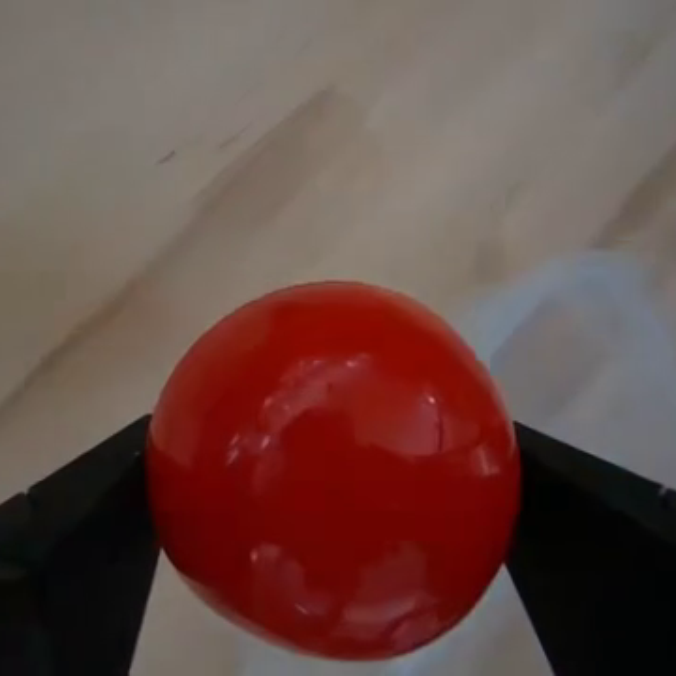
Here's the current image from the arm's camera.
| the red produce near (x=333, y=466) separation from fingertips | 3.8 centimeters |
